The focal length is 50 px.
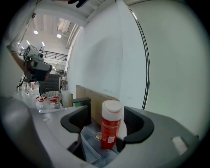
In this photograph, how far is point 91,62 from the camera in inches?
17.02

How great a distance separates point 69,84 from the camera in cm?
118.9

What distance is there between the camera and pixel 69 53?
420.0 centimetres

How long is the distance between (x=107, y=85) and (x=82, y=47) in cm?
84.7

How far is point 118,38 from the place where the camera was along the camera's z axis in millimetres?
245

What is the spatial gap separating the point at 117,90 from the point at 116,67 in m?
0.12

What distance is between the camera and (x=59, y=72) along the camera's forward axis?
4.973ft

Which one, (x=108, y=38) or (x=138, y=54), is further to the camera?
(x=108, y=38)

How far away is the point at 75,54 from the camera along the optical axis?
106.4cm

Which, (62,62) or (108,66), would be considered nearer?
(108,66)

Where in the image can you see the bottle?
(110,128)

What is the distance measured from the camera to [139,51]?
15.0 cm

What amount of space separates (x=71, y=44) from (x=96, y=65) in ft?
21.51

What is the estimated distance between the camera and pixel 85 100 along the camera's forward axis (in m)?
0.23

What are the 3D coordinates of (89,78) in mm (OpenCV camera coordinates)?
(-135, -41, 424)

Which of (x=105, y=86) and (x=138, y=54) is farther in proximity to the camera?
(x=105, y=86)

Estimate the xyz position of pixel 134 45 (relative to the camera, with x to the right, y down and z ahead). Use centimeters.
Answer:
(12.2, -16.0, 16.2)

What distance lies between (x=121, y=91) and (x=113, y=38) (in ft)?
1.19
